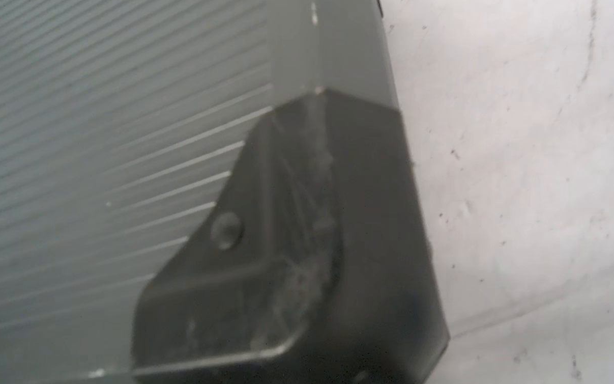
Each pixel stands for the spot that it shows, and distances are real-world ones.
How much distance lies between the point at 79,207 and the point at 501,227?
0.15m

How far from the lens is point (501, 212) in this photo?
135 millimetres

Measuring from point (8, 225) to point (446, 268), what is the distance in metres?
0.15

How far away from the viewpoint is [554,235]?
12.4cm

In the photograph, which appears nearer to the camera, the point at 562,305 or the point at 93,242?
the point at 93,242

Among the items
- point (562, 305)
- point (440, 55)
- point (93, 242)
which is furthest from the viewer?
point (440, 55)

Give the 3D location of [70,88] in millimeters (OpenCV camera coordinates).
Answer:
(-75, -30, 121)

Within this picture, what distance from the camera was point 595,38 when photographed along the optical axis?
14.9cm

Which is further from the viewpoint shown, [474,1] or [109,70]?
[474,1]

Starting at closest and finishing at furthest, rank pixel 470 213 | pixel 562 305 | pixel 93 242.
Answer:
pixel 93 242 < pixel 562 305 < pixel 470 213

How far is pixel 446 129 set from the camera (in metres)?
0.16

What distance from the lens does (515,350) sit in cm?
11.4

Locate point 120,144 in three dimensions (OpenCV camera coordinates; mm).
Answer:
(-51, -12, 103)

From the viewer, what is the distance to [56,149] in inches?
4.47

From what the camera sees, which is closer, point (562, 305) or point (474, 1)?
point (562, 305)

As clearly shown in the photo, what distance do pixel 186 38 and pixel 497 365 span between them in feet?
0.47

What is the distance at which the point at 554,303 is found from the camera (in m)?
0.12

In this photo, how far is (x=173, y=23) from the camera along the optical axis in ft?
0.36

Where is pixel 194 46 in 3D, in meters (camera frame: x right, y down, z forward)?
(-0.031, -0.037, 0.104)

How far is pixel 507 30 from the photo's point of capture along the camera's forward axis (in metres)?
0.17

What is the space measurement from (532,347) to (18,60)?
0.21 meters
